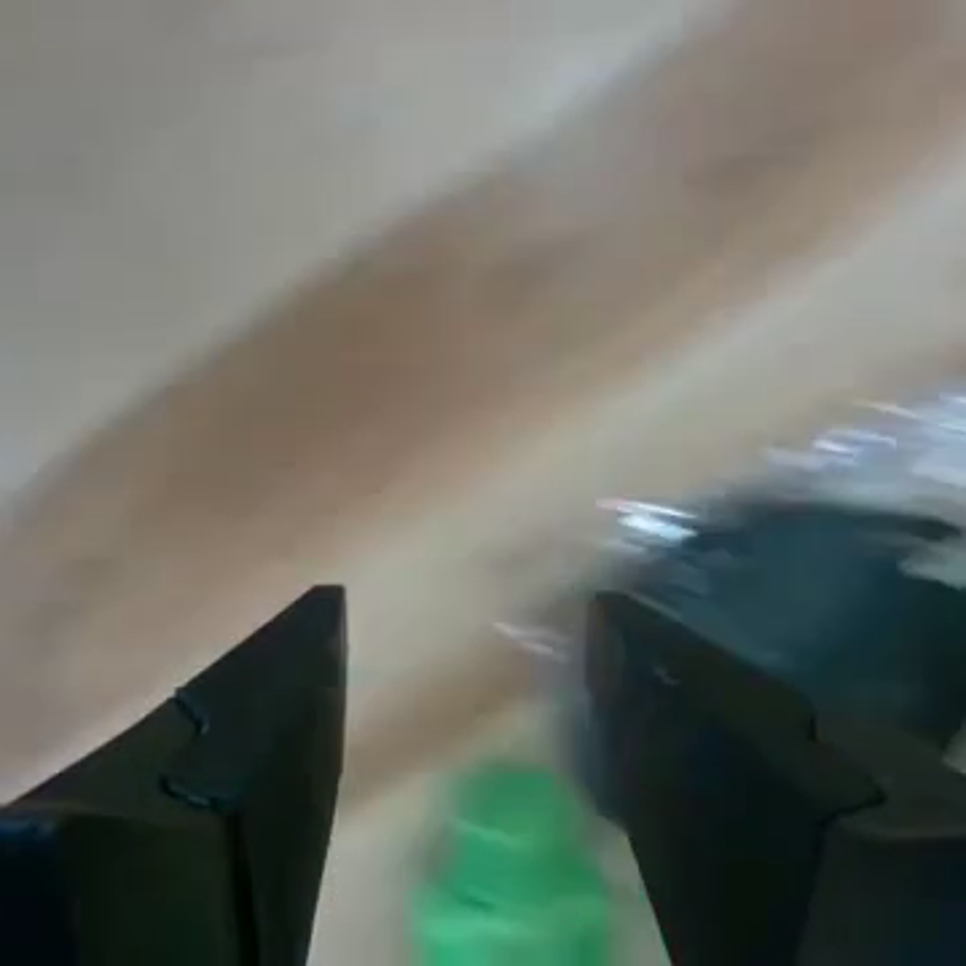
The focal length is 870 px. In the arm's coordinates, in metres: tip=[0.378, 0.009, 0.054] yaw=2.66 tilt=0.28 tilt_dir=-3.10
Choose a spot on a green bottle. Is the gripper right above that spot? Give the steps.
Green bottle: pixel (508, 908)
Going straight down, the gripper lands at: (384, 549)
Offset right in the image ≈ 0.023 m
Offset up in the image ≈ -0.072 m
Image right, in the arm's axes = (cos(yaw), sin(yaw)) = (cos(2.66), sin(2.66)) = (-0.886, 0.463)
Image up, in the arm's axes = (-sin(yaw), cos(yaw)) = (-0.463, -0.886)
Move = offset right × image right + offset up × image up = 0.023 × (-0.886, 0.463) + (-0.072) × (-0.463, -0.886) = (0.013, 0.074) m
Target = tip + move = (0.378, 0.009) + (0.013, 0.074) = (0.391, 0.083) m
Length of the move = √(0.013² + 0.074²) = 0.075 m
Lined up (within 0.02 m)? 0.075 ≥ 0.02, so no
